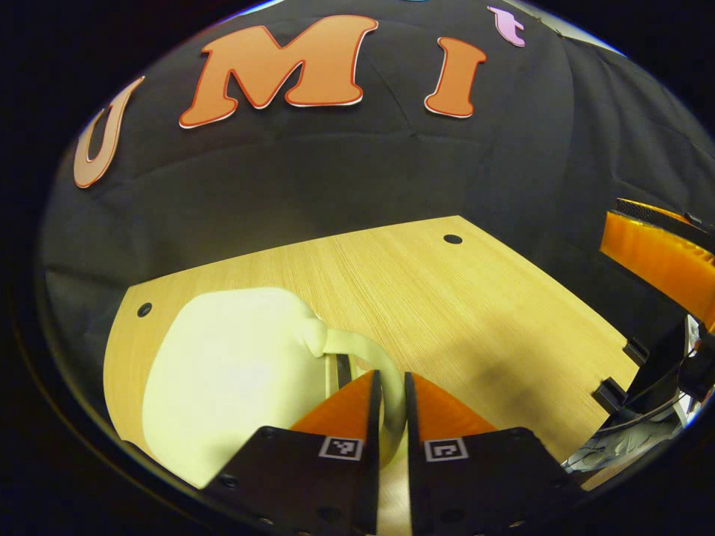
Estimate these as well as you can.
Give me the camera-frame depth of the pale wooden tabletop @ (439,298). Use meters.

around 0.452 meters

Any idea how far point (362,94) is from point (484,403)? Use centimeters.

around 68.0 centimeters

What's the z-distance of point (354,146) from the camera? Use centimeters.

around 48.2 centimeters

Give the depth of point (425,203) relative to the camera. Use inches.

around 26.6 inches

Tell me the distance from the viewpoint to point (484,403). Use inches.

around 10.2 inches

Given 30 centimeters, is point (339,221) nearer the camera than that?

no

